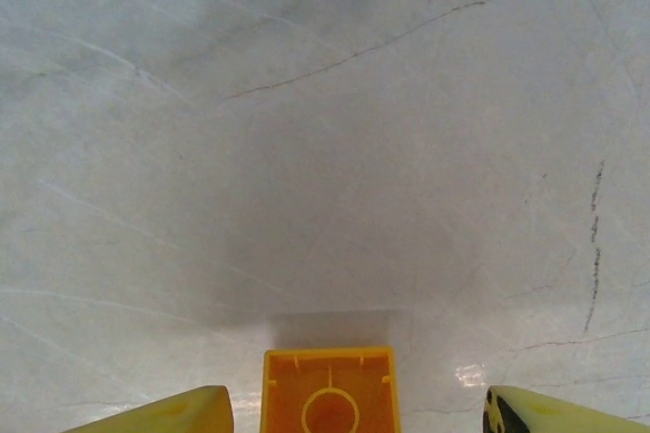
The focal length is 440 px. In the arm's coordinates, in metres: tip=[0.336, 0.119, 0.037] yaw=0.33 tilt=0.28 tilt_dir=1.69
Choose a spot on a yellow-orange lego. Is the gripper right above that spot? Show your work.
Yellow-orange lego: at (330, 426)
Going straight down, the gripper lands at: (354, 380)
Offset right in the picture ≈ -0.006 m
Offset up in the picture ≈ -0.009 m
Picture right, in the arm's axes = (cos(yaw), sin(yaw)) = (cos(0.33), sin(0.33)) = (0.946, 0.324)
Picture up, in the arm's axes = (-sin(yaw), cos(yaw)) = (-0.324, 0.946)
Move = offset right × picture right + offset up × picture up = -0.006 × (0.946, 0.324) + (-0.009) × (-0.324, 0.946) = (-0.003, -0.010) m
Goal = tip + move = (0.336, 0.119) + (-0.003, -0.010) = (0.333, 0.109) m
Distance to move = √((-0.003)² + (-0.010)²) = 0.010 m
Lined up (within 0.02 m)? 0.010 < 0.02, so yes
